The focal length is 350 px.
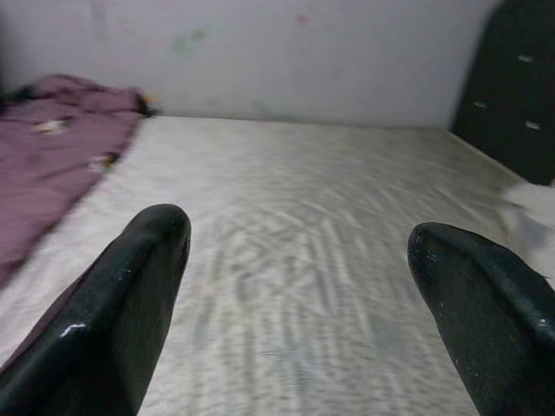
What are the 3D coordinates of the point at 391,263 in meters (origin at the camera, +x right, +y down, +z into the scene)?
(0.222, 0.114, 0.702)

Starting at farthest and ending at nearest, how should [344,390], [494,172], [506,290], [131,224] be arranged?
[494,172] → [344,390] → [131,224] → [506,290]

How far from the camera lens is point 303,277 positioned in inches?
25.49

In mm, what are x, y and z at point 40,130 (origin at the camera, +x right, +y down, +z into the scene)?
(-725, -231, 1053)

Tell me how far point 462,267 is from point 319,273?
596 millimetres

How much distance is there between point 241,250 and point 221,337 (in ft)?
0.689

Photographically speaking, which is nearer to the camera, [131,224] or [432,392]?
[131,224]

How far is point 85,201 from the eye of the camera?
81.7cm

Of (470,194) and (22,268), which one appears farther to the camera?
(470,194)

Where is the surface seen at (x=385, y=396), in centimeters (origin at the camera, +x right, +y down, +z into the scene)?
(13.8, 25.0, 46.0)

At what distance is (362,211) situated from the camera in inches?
34.28

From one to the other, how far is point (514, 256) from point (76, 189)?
92.2cm

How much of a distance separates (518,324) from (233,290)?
0.574 meters

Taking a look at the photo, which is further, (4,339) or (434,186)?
(434,186)

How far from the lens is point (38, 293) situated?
0.573 m

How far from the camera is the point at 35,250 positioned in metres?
0.658

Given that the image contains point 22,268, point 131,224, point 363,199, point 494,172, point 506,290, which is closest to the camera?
point 506,290

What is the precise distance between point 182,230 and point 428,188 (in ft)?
3.372

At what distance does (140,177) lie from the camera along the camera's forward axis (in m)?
0.931

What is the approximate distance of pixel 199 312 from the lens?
561 millimetres

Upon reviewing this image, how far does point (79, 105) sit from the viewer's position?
48.49 inches

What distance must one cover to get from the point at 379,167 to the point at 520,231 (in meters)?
0.462

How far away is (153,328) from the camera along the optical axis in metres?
0.077
